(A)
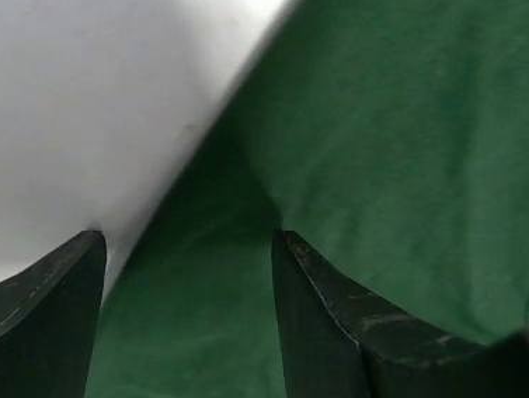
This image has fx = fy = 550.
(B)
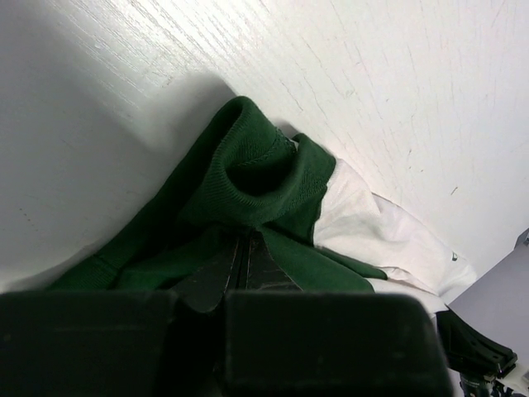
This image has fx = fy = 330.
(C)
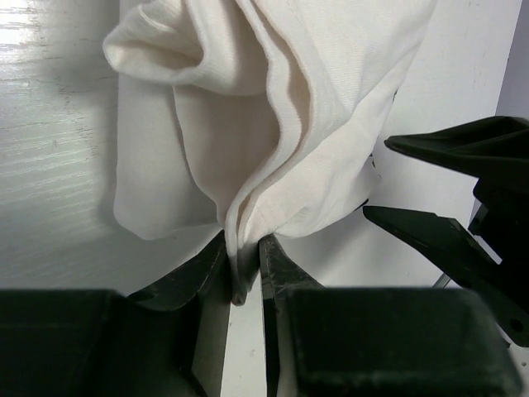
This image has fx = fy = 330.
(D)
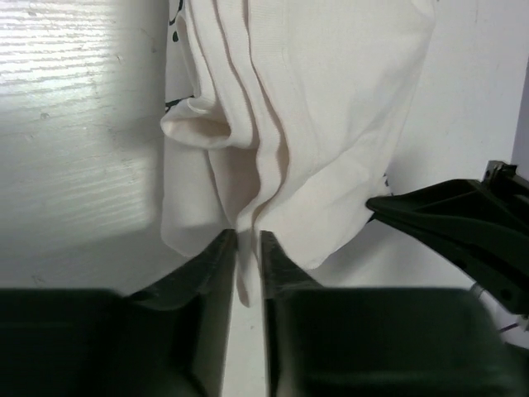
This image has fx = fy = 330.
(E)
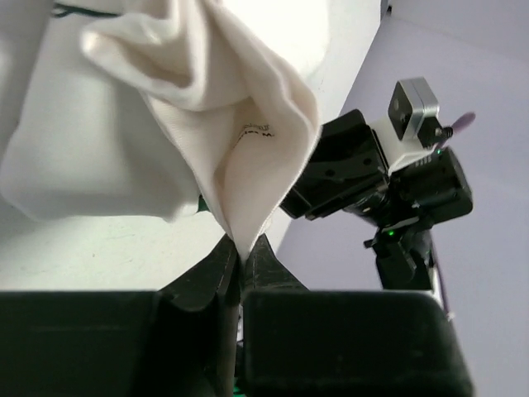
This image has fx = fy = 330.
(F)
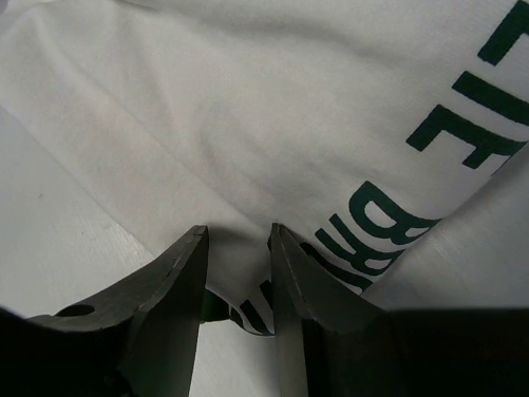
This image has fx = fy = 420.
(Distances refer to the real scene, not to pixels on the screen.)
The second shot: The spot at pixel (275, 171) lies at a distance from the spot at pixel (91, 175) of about 3.1in.
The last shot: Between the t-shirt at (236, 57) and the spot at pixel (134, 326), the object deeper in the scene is the t-shirt at (236, 57).
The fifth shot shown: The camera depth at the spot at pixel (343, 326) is 1.3in.
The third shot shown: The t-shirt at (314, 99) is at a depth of 4.6in.
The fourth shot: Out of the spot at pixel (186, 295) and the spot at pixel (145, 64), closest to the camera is the spot at pixel (186, 295).
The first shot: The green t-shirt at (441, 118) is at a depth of 5.6in.
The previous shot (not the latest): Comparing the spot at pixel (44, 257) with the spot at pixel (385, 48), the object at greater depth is the spot at pixel (385, 48).
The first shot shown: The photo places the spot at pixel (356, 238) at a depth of 6.7in.
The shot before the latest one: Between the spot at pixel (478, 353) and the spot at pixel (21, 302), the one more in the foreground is the spot at pixel (21, 302).
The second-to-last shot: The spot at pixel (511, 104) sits 27.0in from the camera.
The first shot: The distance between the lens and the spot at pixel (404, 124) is 5.5in.
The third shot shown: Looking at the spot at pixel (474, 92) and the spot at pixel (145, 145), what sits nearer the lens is the spot at pixel (145, 145).
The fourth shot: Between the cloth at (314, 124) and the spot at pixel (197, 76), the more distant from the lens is the cloth at (314, 124).
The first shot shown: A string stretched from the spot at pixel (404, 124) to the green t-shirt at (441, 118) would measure 0.4in.
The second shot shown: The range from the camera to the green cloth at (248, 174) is 5.7in.
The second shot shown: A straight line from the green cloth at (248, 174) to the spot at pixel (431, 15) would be 4.8in long.
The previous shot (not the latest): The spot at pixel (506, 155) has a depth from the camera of 27.6in.
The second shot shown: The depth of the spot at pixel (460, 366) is 21.6in.
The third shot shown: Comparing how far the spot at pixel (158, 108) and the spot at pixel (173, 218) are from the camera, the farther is the spot at pixel (173, 218).
